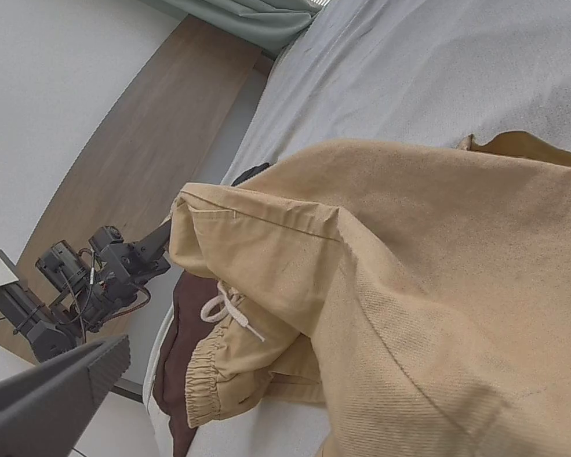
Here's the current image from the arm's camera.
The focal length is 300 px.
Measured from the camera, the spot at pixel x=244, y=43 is 122 centimetres away.
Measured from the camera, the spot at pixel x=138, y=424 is 70 centimetres away.
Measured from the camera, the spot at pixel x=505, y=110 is 18 centimetres away.
